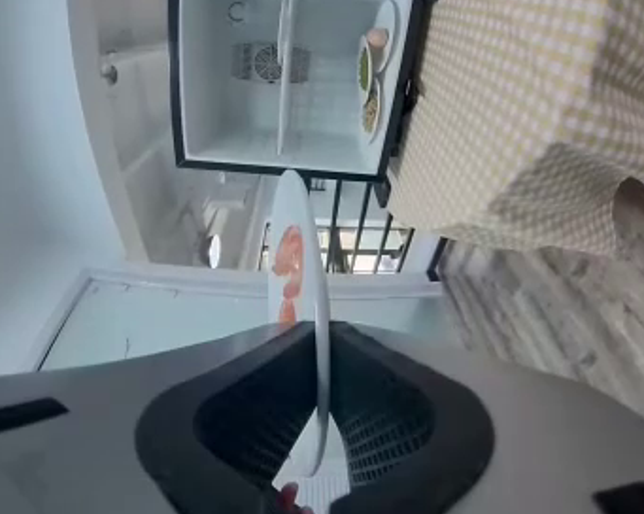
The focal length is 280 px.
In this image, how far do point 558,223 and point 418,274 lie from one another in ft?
5.375

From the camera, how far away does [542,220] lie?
0.347m

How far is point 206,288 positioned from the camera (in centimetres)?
174.1

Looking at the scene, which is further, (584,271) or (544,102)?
(584,271)

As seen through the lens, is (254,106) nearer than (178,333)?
Yes

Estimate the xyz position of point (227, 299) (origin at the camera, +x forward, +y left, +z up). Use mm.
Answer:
(1741, 575, -273)

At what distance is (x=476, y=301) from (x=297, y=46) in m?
1.481

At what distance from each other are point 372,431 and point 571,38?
12.53 inches

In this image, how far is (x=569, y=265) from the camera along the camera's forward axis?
83.9cm

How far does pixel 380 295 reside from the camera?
1868 mm

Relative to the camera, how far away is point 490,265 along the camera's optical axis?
4.386ft

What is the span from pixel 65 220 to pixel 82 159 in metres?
0.615

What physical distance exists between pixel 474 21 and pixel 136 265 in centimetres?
211.5

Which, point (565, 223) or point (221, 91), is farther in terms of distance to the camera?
point (221, 91)

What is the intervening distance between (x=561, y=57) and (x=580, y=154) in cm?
10.2

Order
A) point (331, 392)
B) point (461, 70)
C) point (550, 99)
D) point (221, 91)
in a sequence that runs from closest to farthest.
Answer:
point (331, 392)
point (550, 99)
point (461, 70)
point (221, 91)

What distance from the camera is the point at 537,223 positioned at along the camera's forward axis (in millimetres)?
349

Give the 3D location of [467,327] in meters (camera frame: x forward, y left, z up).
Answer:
(1.552, -0.817, -0.428)

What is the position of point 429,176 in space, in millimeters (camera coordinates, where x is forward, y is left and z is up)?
(471, -192, 137)

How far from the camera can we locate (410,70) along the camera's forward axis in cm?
48.1

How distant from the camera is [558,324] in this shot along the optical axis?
0.908 meters

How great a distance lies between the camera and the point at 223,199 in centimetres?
463.3

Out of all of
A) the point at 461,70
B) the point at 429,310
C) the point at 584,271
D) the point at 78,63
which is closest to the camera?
the point at 461,70
